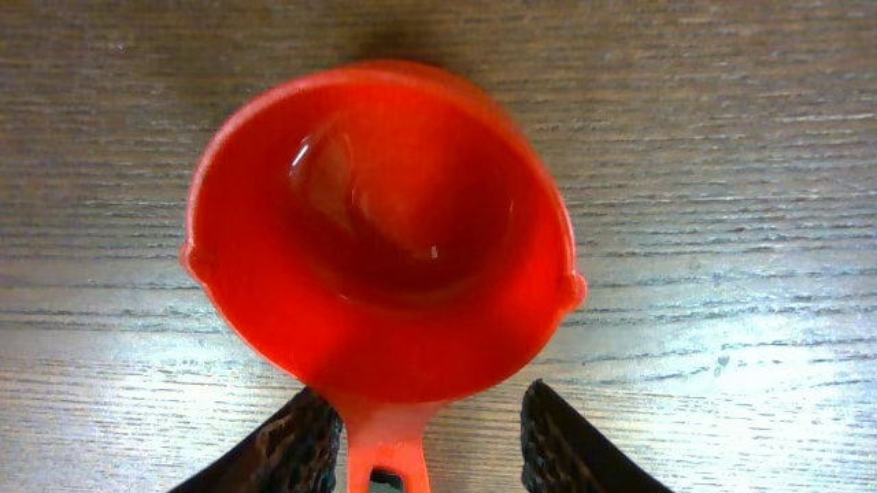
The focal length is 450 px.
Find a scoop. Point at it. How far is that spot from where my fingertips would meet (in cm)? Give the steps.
Where the fingertips would meet: at (435, 404), depth ≈ 9.5 cm
Scoop: at (378, 248), depth ≈ 9.5 cm
Forward = object depth − fingertip depth = 9.5 − 9.5 = 0.0 cm
Right of the fingertips ≈ -1.2 cm
Down from the fingertips ≈ -3.3 cm
Distance = √(forward² + right² + down²) = √(0.0² + (-1.2)² + (-3.3)²) = 3.5 cm
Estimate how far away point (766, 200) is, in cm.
9.1
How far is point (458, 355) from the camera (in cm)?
8.4
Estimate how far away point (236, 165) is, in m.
0.07
